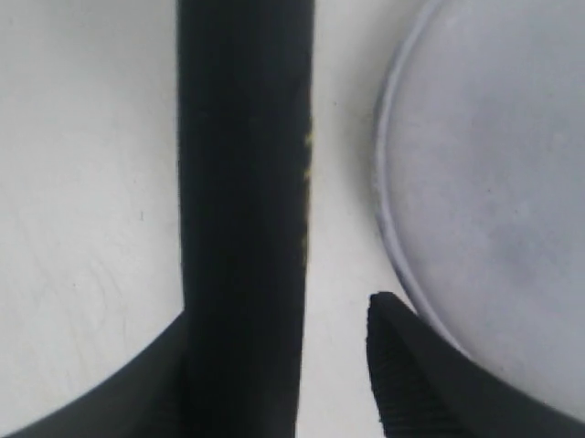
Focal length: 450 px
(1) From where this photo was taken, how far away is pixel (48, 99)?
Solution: about 23.0 cm
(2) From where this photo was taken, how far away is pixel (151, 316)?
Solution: about 18.9 cm
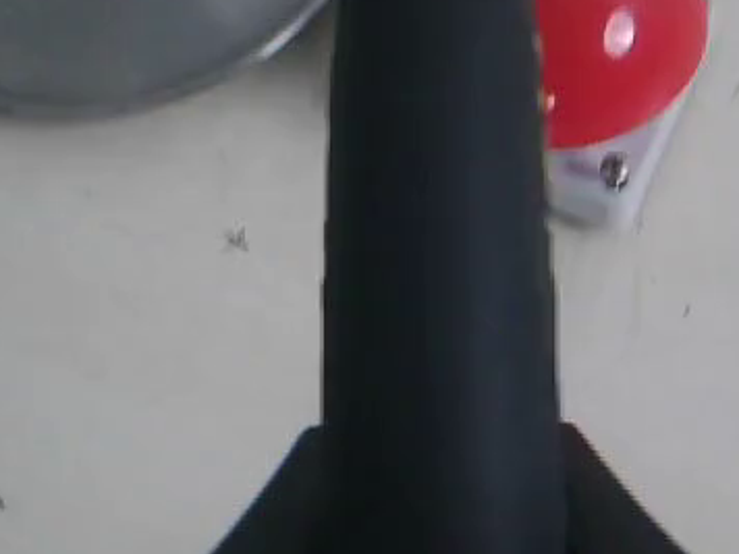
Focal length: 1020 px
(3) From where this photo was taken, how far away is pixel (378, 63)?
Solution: about 9.1 cm
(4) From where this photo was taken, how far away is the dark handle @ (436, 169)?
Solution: about 8.6 cm
